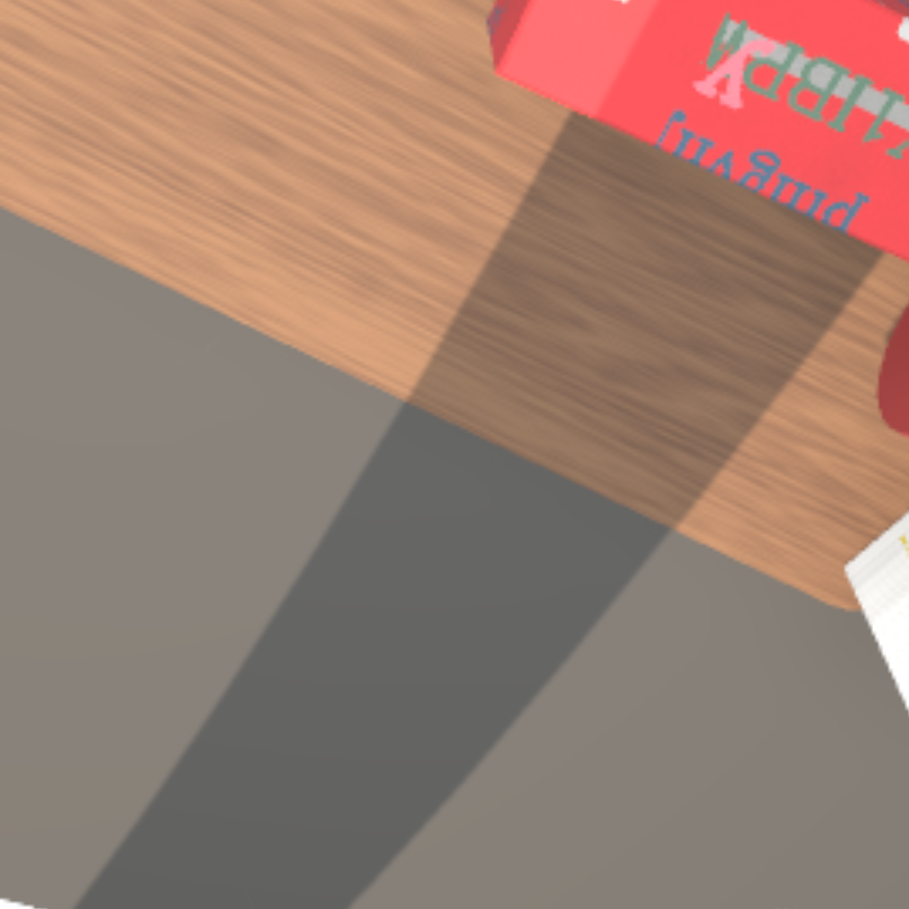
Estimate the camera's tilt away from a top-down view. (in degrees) 29 deg.
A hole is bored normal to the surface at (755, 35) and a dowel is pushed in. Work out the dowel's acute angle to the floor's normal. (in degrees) 0 deg.
